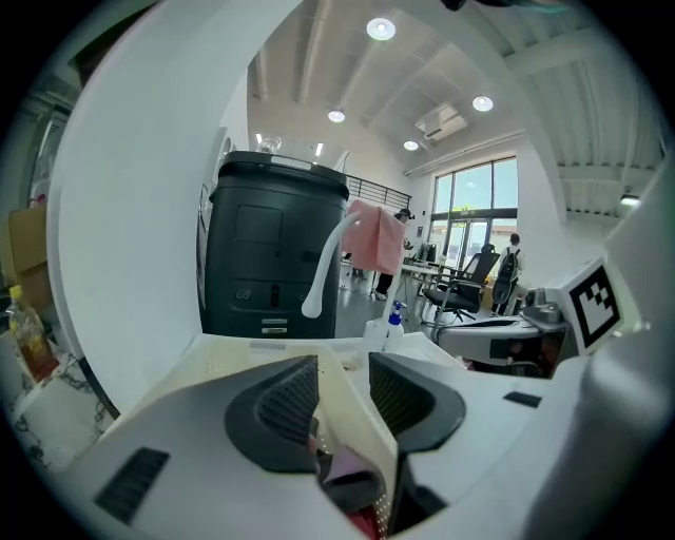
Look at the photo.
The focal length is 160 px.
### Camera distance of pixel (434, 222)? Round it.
515 cm

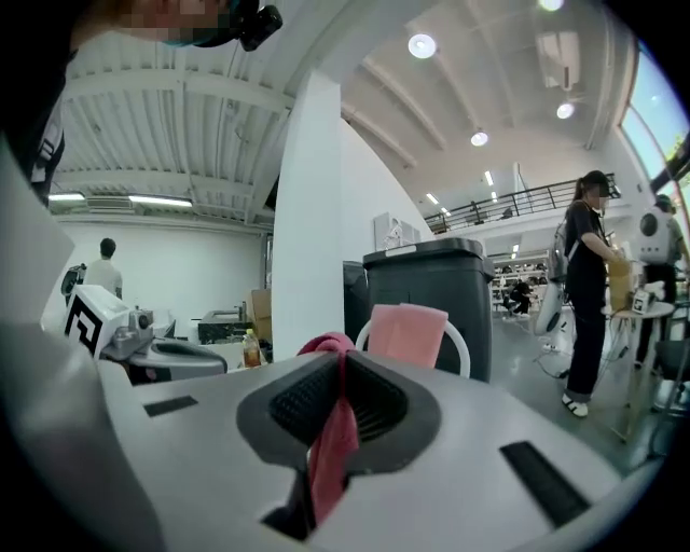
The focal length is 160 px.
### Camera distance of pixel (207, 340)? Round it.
112 cm

